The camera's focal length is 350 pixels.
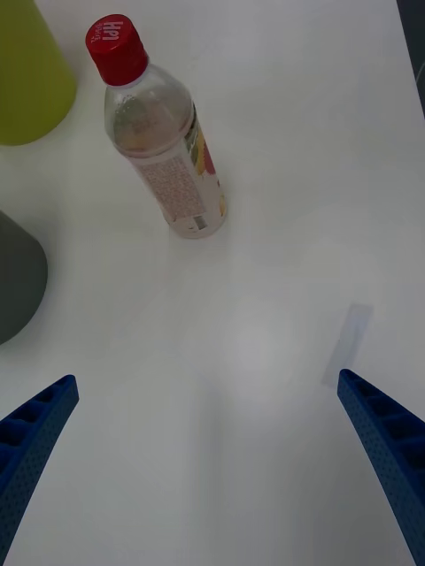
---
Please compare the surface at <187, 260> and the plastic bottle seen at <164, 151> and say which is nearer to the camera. the plastic bottle seen at <164, 151>
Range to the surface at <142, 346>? 13.5 inches
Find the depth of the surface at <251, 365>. 12.5 inches
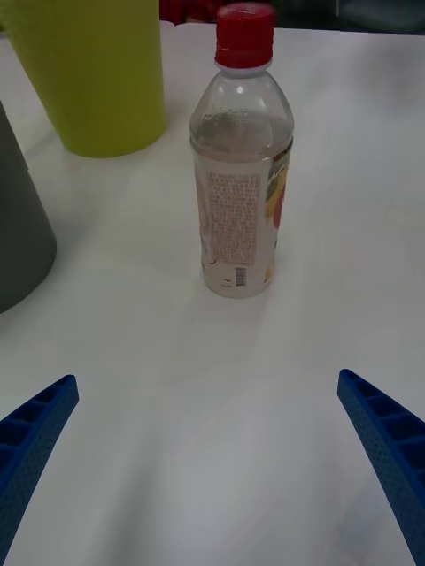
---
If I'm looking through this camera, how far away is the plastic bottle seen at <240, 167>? 8.4 inches
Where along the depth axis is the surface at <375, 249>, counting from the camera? 13.4 inches
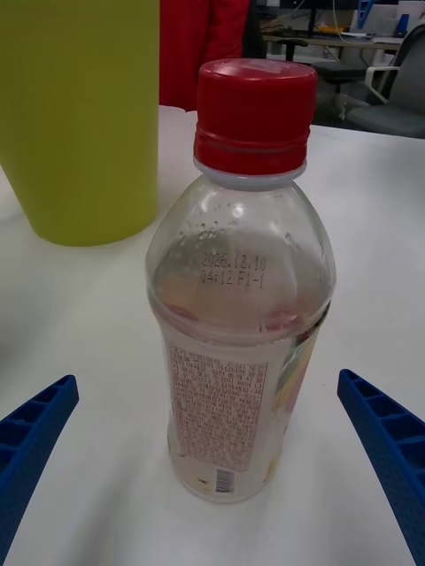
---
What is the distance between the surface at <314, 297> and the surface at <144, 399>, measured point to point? 6.6 inches
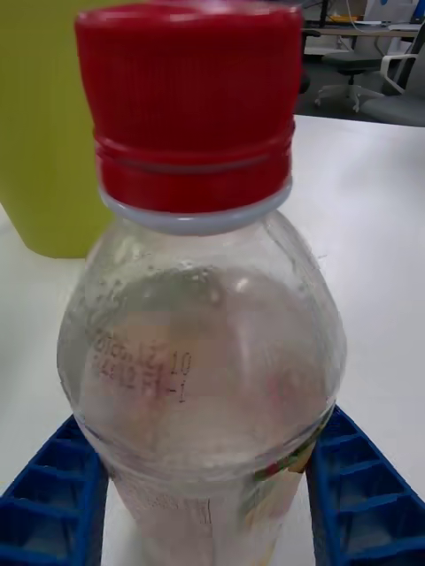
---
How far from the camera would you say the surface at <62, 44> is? 8.8 inches
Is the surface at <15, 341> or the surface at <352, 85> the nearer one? the surface at <15, 341>
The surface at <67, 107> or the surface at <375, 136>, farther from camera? the surface at <375, 136>
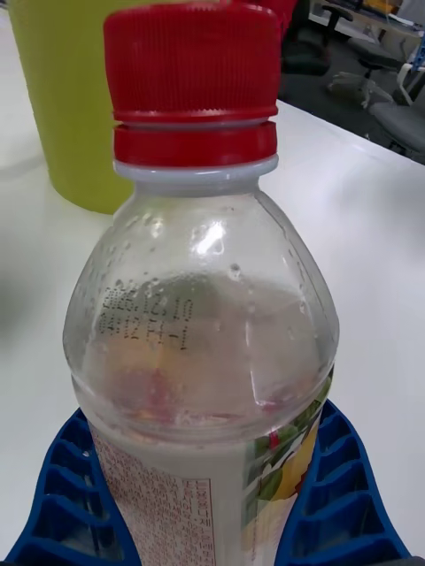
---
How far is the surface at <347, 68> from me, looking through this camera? 138.3 inches
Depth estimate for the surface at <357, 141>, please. 27.3 inches
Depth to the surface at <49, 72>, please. 11.2 inches
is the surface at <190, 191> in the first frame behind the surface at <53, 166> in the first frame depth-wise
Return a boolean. false
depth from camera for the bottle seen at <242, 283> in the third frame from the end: 3.9 inches
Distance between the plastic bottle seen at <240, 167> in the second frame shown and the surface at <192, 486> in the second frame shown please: 8.0 inches
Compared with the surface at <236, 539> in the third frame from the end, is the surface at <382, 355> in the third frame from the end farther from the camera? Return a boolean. true
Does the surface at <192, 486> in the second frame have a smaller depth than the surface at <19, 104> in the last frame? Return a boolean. true
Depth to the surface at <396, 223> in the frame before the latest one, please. 14.7 inches
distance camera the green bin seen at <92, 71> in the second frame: 15.0 inches
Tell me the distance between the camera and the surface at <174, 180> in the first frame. 11.0 inches
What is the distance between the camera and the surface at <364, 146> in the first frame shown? 14.3 inches
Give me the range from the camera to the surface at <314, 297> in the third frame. 4.2 inches
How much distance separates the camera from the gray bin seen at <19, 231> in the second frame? 10.9 inches
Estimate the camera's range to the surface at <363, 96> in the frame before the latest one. 119.5 inches
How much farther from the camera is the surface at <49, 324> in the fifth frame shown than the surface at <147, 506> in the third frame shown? 3.8 inches
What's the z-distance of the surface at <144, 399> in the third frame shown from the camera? 9.2 inches
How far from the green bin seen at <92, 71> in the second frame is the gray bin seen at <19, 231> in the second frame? 8.7 inches
